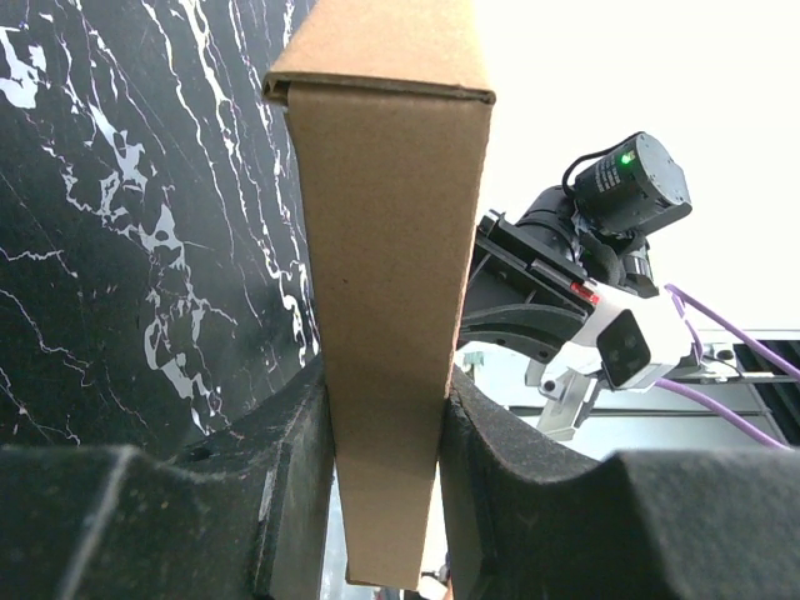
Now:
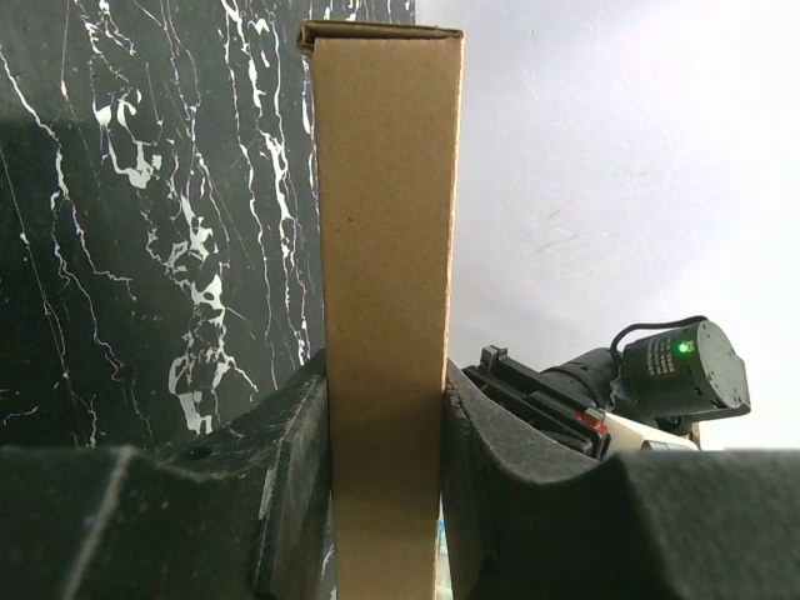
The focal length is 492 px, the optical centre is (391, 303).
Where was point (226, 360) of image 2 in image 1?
[200, 304]
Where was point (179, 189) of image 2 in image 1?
[83, 95]
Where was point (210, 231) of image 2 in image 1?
[141, 148]
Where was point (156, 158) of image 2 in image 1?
[36, 51]
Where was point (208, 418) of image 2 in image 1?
[197, 377]
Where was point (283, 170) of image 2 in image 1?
[204, 33]
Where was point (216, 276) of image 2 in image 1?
[164, 207]
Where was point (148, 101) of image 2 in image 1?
out of view
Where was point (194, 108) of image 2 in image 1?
out of view
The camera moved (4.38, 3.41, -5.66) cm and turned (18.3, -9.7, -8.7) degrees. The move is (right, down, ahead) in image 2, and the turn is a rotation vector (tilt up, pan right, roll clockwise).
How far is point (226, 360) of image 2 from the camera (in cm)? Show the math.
Same point in image 1: (200, 304)
Lens distortion: small
With the camera's turn undone = (200, 304) rotated by (-18.3, 9.7, 8.7) degrees = (275, 439)
Disparity in y = 439 - 360 = 79 px
Pixels from centre = 439 - 303 = 136 px
Depth = (focal length · move down - pixels from centre · move ahead) / disparity = (492 · 3.41 - 136 · (-5.66)) / 79 = (1677.72 - (-769.76)) / 79 = 2447.48 / 79 = 31.0 cm
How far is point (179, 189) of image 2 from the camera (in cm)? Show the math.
Same point in image 1: (83, 95)
Lens distortion: small
With the camera's turn undone = (83, 95) rotated by (-18.3, 9.7, 8.7) degrees = (226, 241)
Disparity in y = 241 - 189 = 52 px
Pixels from centre = 241 - 303 = -62 px
Depth = (focal length · move down - pixels from centre · move ahead) / disparity = (492 · 3.41 - (-62) · (-5.66)) / 52 = (1677.72 - 350.92) / 52 = 1326.8 / 52 = 25.5 cm
